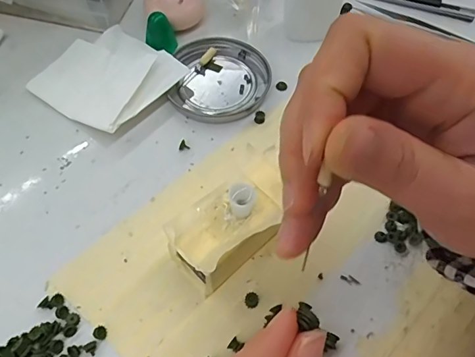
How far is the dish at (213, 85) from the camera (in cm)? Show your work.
Edges: (168, 91), (268, 91)
True size ≈ 7.5 cm
Apparent size = 268 - 168 = 100 px
Focal length ≈ 430 px
Depth = focal length × true size / apparent size = 430 × 7.5 / 100 = 32.2 cm
